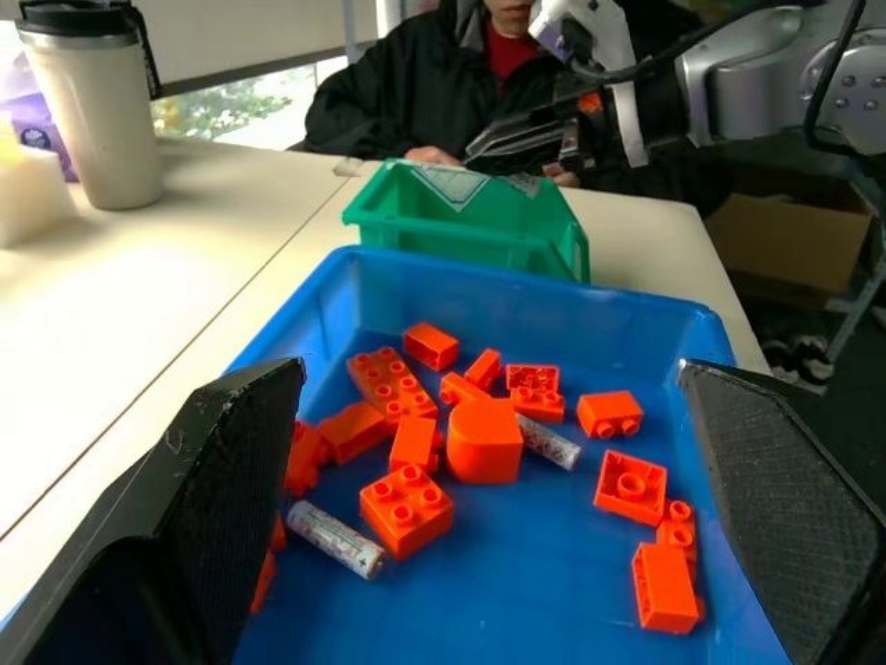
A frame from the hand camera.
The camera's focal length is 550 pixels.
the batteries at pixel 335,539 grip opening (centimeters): 1.3
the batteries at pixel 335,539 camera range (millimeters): 222
